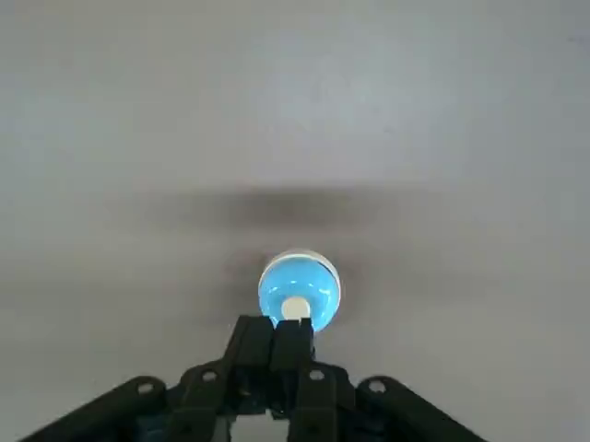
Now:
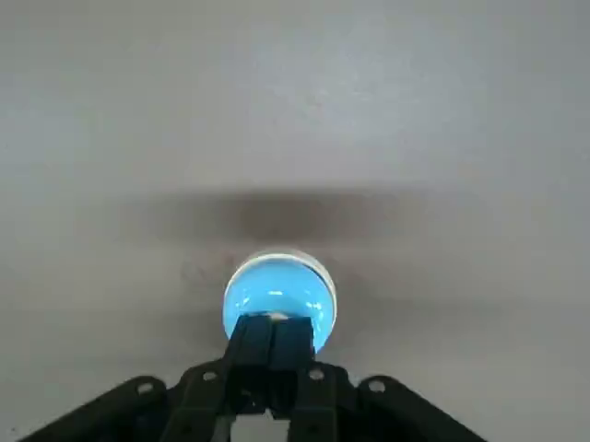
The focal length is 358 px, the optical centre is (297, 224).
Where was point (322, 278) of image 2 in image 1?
[328, 270]
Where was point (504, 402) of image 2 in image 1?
[464, 366]
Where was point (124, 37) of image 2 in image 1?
[190, 95]
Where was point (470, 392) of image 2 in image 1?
[439, 358]
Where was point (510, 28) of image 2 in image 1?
[468, 95]
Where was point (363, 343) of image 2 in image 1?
[360, 321]
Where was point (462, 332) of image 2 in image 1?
[433, 313]
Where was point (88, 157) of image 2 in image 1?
[159, 181]
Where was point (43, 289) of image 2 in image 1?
[122, 277]
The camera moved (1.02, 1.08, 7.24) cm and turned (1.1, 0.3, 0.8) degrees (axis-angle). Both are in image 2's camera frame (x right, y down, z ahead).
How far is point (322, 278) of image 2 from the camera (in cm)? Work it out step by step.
Match in image 1: (328, 270)
Lens distortion: small
Without the rotation = (328, 270) rotated by (-1.1, -0.3, -0.8) degrees = (327, 277)
Disparity in x = 327 - 322 = 5 px, too small to triangulate
Estimated depth ~ 19.1 cm
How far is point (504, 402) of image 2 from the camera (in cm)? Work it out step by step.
Match in image 1: (464, 366)
Lens distortion: small
Without the rotation = (464, 366) rotated by (-1.1, -0.3, -0.8) degrees = (465, 371)
Disparity in x = 465 - 504 = -39 px
Pixels from centre = 465 - 297 = 168 px
Depth = (focal length * move right - pixels from centre * move ahead) / disparity = (358 * 1.02 - 168 * 7.24) / (-39) = (365.16 - 1216.32) / (-39) = -851.16 / (-39) = 21.8 cm
